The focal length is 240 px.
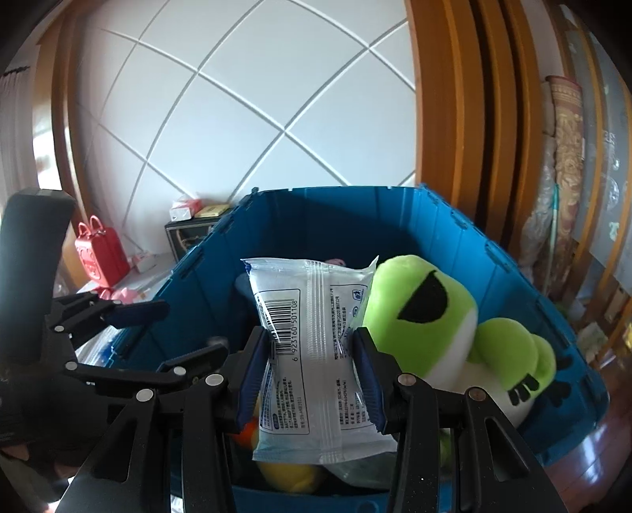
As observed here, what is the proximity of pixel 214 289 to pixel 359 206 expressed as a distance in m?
0.38

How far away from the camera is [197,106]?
0.66 meters

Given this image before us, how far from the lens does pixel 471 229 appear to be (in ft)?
0.97

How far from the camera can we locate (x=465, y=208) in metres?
0.65

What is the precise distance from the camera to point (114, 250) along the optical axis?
73.3cm

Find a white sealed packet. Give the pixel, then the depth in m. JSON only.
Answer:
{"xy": [312, 355], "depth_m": 0.104}

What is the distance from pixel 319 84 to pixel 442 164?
1.537ft

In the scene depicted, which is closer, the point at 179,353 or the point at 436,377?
the point at 436,377

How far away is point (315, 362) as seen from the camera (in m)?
0.10

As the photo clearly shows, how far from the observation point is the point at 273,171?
0.79 m

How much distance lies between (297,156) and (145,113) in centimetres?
67.8

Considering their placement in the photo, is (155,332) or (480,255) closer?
(155,332)

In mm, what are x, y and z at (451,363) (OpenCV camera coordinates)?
(84, 56, 120)

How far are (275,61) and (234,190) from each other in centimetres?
49.8

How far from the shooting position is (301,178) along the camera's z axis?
0.80 metres

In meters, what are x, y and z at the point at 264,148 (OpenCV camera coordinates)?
(-0.161, -0.413, 0.751)

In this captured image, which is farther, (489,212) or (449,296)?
(489,212)

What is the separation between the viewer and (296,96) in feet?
2.12
